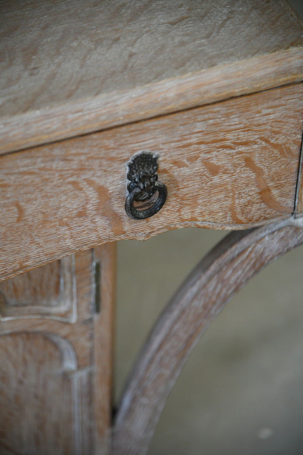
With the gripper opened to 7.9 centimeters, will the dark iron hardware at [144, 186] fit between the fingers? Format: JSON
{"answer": true}
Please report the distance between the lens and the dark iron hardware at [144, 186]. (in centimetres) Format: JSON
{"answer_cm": 69.0}
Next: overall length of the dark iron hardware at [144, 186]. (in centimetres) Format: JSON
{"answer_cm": 6.0}
